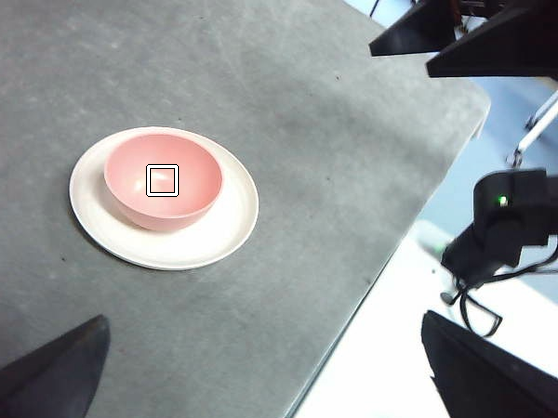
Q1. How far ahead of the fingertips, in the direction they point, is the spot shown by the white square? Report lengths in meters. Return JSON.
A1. {"estimate_m": 0.369}

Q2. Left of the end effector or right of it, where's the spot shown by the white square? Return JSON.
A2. {"estimate": "left"}

